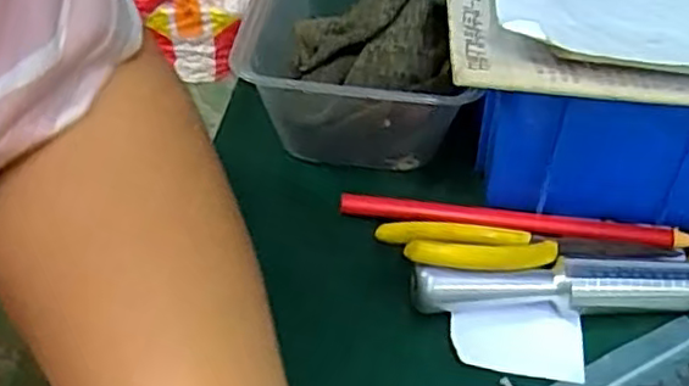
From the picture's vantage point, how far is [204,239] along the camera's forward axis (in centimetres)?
22.6

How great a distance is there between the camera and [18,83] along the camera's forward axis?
8.43 inches

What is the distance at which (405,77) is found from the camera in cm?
33.9

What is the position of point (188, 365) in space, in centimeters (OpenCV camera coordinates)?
(-3.8, 4.3, 19.3)

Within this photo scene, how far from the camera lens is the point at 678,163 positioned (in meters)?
0.313

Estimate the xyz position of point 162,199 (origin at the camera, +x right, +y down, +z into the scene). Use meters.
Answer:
(-0.053, 0.002, 0.226)

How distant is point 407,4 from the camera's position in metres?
0.358

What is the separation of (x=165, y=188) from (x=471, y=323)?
0.446 feet

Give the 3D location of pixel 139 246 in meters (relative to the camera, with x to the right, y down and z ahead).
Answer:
(-0.056, 0.015, 0.214)

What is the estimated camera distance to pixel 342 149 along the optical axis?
1.185ft

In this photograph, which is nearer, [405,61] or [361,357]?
[361,357]

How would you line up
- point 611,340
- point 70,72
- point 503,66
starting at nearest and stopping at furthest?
point 70,72
point 503,66
point 611,340

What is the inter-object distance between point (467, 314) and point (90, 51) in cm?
16.9

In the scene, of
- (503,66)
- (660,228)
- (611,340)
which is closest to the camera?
(503,66)

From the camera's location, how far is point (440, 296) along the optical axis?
294 mm

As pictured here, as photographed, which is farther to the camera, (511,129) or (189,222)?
(511,129)

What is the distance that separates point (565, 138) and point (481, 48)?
65 millimetres

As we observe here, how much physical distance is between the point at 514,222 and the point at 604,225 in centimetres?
4.0

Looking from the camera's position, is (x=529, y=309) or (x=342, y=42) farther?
(x=342, y=42)

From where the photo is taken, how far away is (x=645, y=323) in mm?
302

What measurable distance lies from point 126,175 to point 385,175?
16.1 cm

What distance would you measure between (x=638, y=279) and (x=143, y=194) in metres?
0.193

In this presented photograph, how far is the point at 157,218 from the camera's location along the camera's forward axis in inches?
8.72
